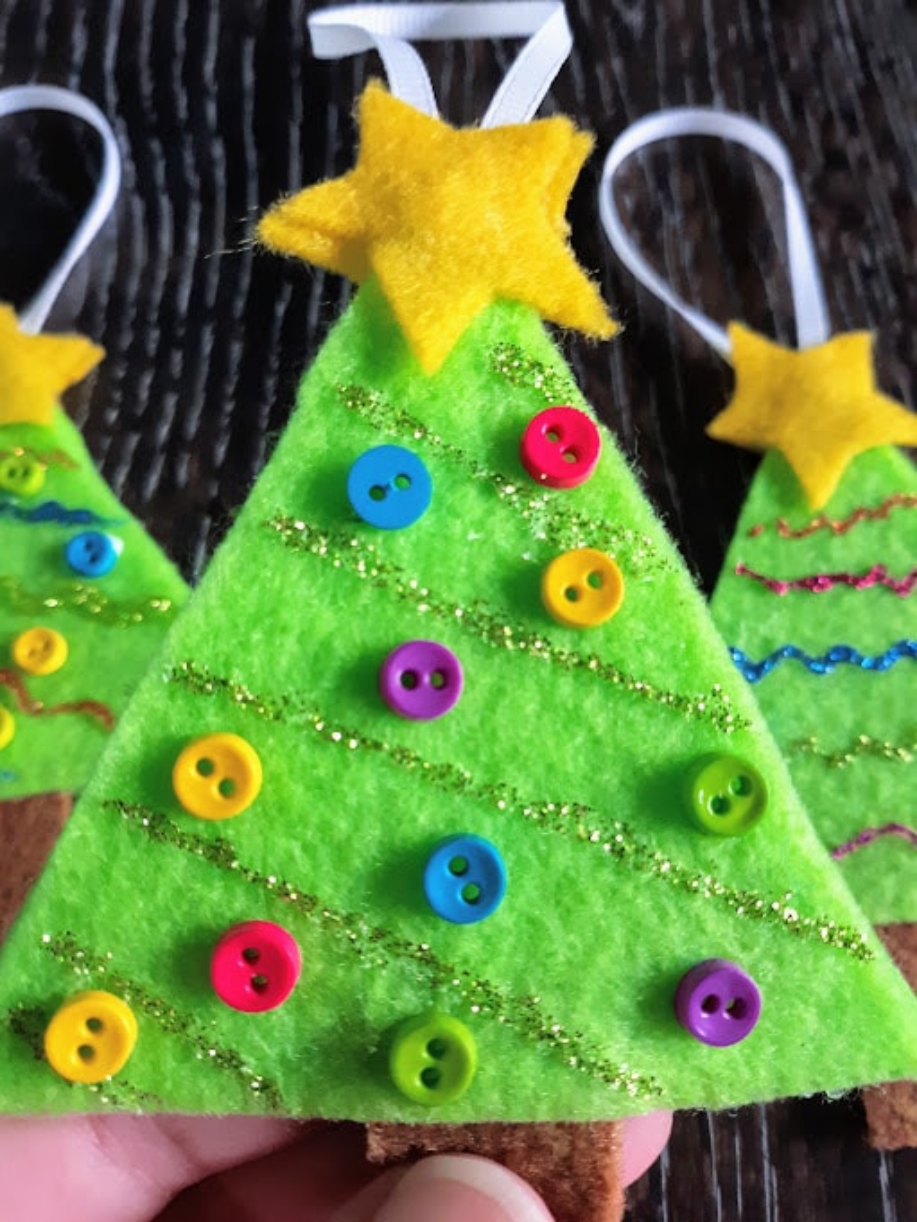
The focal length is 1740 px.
Measured from the camera, the closer of the surface at <4, 34> and the yellow button located at <90, 1036> is the yellow button located at <90, 1036>.
Of the white ribbon loop located at <792, 214> and the yellow felt star located at <449, 223>, the more distant from the viewpoint is the white ribbon loop.
Out of the surface at <754, 648> and the gold glitter glue line located at <537, 813>, the one further from the camera is the surface at <754, 648>.
Seen from the camera, the pink button located at <255, 966> lies at a depth of 18.7 cm.
The nearer to the camera, of the surface at <201, 532> and the blue button located at <465, 880>, is the blue button located at <465, 880>.
Judging by eye, the surface at <345, 720> is 19.1 cm from the camera.
